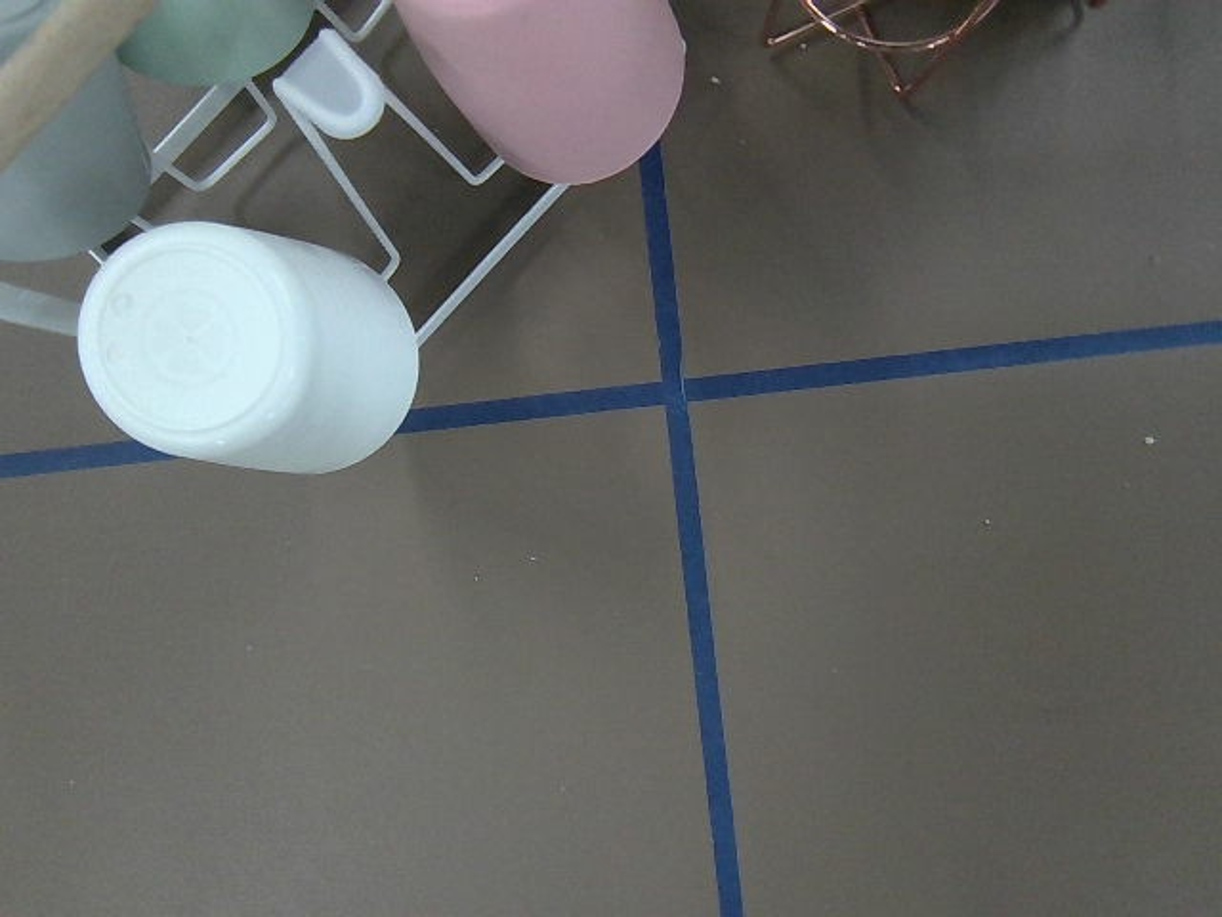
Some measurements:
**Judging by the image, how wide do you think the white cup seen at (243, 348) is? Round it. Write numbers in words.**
Six centimetres

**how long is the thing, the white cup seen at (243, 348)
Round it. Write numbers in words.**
Ten centimetres

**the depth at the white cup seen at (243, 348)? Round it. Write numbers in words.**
Twenty-one centimetres

